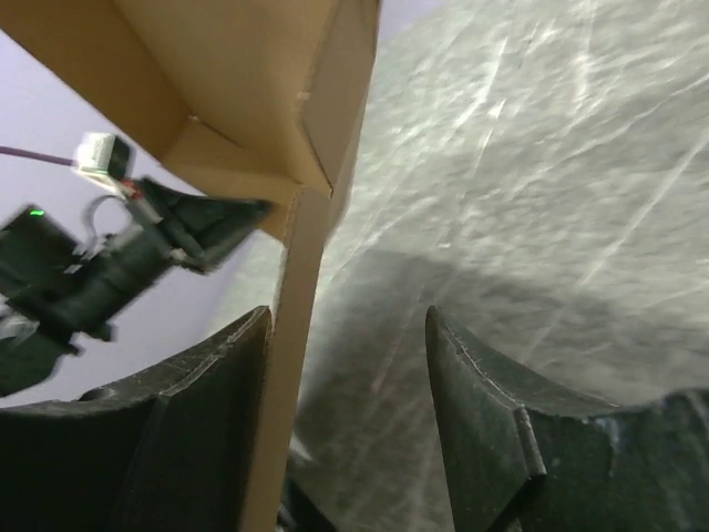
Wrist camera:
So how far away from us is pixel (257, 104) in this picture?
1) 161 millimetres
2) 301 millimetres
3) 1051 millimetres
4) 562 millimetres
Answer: 2) 301 millimetres
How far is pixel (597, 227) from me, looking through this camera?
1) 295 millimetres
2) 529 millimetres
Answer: 1) 295 millimetres
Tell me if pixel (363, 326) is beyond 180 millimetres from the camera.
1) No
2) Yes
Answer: 2) Yes
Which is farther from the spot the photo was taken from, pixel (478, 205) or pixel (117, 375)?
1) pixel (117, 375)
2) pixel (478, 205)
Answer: 1) pixel (117, 375)
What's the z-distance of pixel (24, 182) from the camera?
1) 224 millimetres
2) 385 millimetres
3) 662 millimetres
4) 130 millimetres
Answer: 3) 662 millimetres
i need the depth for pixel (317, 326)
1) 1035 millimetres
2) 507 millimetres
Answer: 2) 507 millimetres
